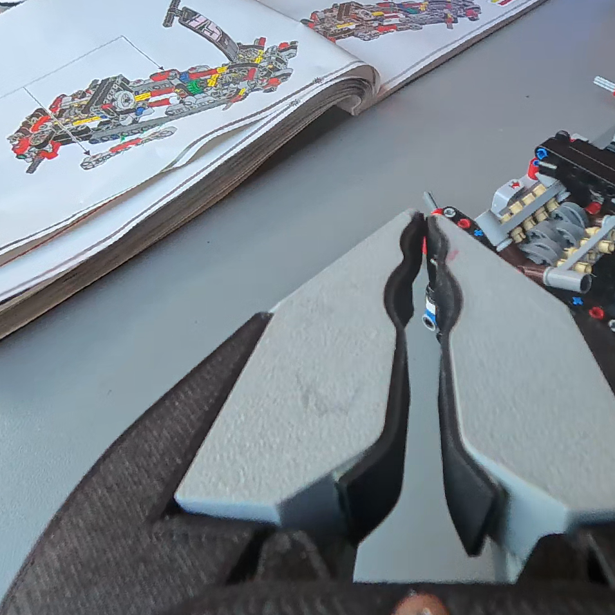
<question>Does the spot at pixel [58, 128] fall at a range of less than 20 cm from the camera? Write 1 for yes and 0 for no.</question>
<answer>0</answer>
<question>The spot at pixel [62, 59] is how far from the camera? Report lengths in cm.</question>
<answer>Approximately 32.8 cm</answer>
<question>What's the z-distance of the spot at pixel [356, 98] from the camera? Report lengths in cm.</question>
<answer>Approximately 29.9 cm</answer>
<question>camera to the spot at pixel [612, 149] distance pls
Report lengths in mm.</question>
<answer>Approximately 197 mm</answer>
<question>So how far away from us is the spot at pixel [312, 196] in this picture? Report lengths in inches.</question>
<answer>Approximately 10.4 in</answer>
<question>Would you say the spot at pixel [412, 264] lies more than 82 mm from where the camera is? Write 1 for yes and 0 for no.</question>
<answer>1</answer>
